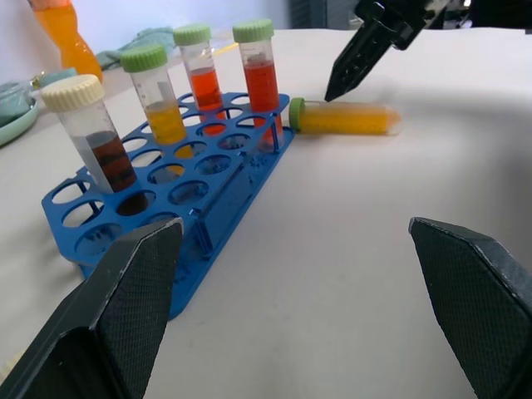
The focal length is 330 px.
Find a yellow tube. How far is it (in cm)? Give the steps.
Pixel: (311, 116)
Opposite edges: (290, 115), (396, 124)
Apparent size = √((396 − 290)² + (124 − 115)²) = 106 px
True size ≈ 11.1 cm
Distance = focal length × true size ÷ apparent size = 330 × 11.1 ÷ 106 = 34.6 cm
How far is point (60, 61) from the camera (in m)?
0.662
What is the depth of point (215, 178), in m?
0.232
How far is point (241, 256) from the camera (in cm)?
23.1
